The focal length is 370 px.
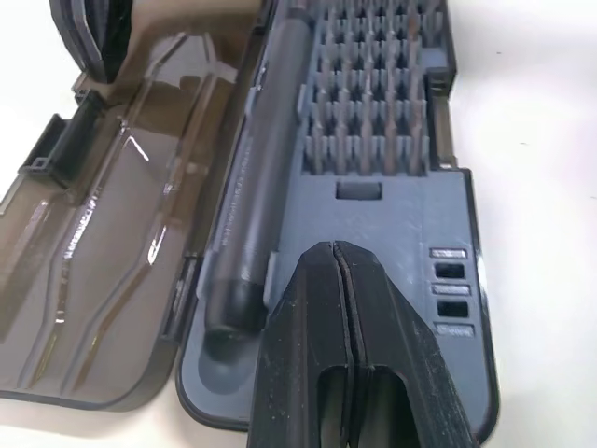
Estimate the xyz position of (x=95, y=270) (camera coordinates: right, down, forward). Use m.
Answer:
(-0.071, 0.015, 0.128)

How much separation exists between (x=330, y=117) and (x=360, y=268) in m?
0.065

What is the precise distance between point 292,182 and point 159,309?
57 millimetres

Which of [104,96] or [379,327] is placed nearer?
[379,327]

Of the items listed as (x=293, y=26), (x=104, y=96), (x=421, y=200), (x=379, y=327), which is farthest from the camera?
(x=104, y=96)

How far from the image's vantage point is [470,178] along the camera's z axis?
0.110 m

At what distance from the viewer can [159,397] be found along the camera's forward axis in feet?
0.345

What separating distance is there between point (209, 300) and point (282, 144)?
51 mm

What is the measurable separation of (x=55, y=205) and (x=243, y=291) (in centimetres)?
10.6

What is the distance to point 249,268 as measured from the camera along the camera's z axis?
0.299 feet

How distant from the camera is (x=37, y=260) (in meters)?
0.134

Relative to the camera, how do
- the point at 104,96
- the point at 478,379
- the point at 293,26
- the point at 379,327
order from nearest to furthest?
the point at 379,327 → the point at 478,379 → the point at 293,26 → the point at 104,96

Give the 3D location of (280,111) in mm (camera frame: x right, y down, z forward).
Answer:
(-6, -36, 117)

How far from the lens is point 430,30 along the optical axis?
5.54 inches

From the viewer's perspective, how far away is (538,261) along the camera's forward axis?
108 millimetres

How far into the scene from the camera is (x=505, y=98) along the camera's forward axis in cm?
13.9

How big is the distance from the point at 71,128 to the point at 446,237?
15.1 centimetres

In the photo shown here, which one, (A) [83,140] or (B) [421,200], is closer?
(B) [421,200]

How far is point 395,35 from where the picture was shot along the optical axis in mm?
140

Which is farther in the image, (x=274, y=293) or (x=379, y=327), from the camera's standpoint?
(x=274, y=293)

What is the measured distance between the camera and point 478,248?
0.319 feet

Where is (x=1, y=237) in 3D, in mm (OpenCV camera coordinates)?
(-113, 4, 138)

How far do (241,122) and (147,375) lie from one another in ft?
0.293
